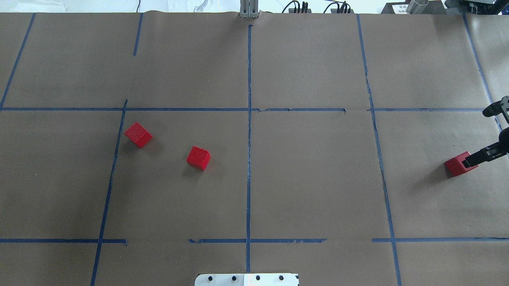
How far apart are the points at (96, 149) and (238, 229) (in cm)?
49.5
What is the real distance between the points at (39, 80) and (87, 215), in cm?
50.7
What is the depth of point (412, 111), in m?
0.898
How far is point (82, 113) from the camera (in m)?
0.892
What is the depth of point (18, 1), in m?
1.170
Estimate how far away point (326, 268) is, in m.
0.733
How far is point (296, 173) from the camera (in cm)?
82.2
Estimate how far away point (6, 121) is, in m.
0.868
